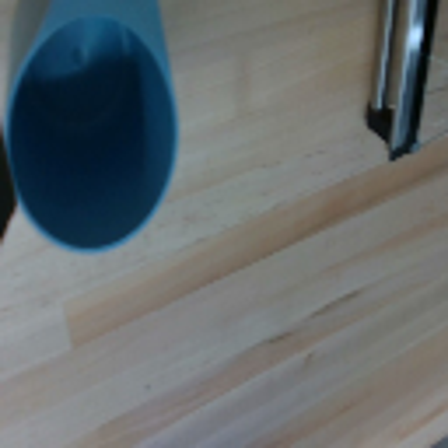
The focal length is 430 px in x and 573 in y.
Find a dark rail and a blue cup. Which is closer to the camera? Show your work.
Dark rail: at (404, 75), depth ≈ 33.6 cm
Blue cup: at (92, 131), depth ≈ 30.0 cm
Comparison: 30.0 < 33.6
Answer: blue cup
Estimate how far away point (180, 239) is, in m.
0.359
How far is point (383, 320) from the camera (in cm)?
50.6
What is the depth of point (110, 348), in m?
0.366
